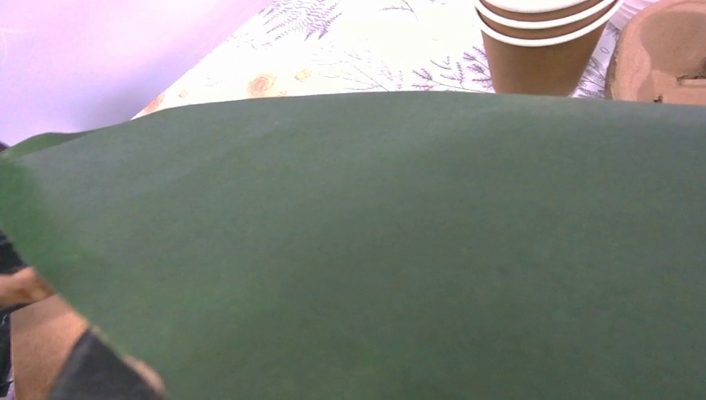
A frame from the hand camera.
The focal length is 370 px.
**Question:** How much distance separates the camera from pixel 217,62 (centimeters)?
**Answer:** 47.7 centimeters

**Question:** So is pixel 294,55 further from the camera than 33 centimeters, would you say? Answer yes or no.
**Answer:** yes

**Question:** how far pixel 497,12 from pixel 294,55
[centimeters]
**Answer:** 26.9 centimeters

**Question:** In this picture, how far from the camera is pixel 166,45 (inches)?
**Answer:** 19.6 inches

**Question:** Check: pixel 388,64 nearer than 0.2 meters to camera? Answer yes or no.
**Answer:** no

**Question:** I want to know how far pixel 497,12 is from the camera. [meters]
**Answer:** 0.217 meters

